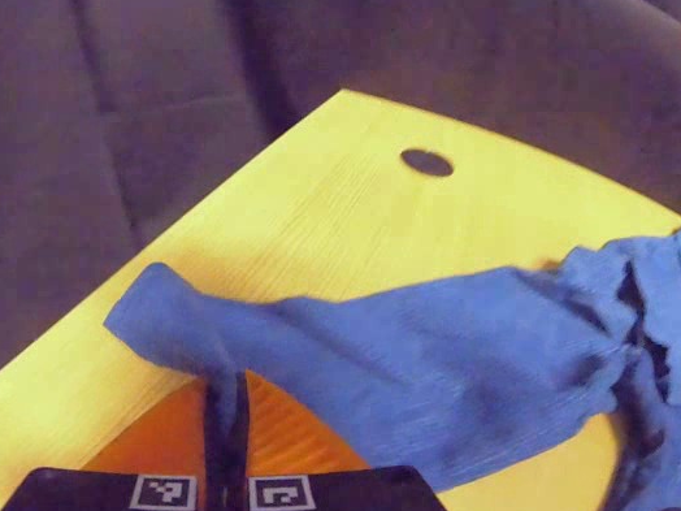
**Camera distance of the spot at pixel (254, 397)? Measure in mm. Roughly is fine.**
125 millimeters

**How far apart, point to point, are the spot at pixel (439, 51) and the spot at pixel (9, 245)? Measure in mm. Roughly is fine.**
586 millimeters

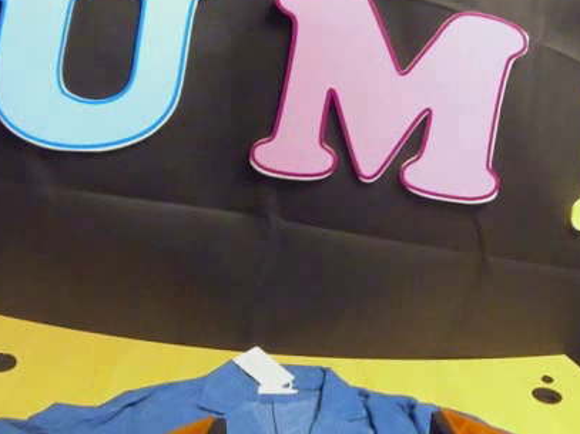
**Camera distance of the spot at pixel (317, 286)? Measure in mm. Roughly is fine.**
653 millimeters

**How far apart, point to point, are the spot at pixel (278, 337) and the spot at pixel (166, 271)? Measure in mm. Roughly is fine.**
209 millimeters

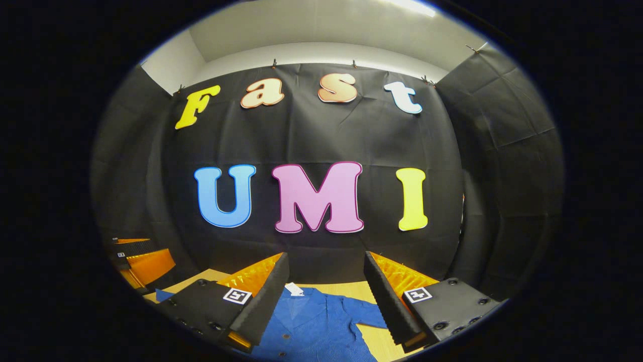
**Camera distance of the spot at pixel (362, 94)? Measure in mm. Roughly is fine.**
685 millimeters

**How far apart, point to point, are the spot at pixel (362, 94) and the spot at pixel (400, 241)? Measure in mm. Roughly is fine.**
829 millimeters

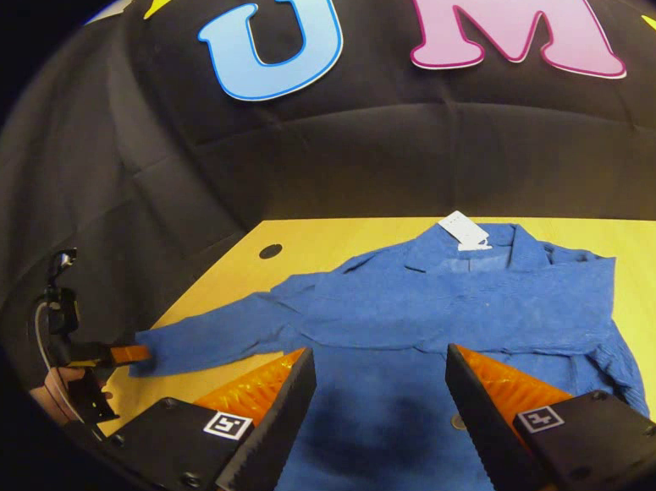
**Camera distance of the spot at pixel (247, 403)? Measure in mm. Roughly is fine.**
89 millimeters

**How far apart, point to point, are the spot at pixel (391, 41) and the spot at pixel (376, 53)? Measure in mm. Roughly is fine.**
37 millimeters

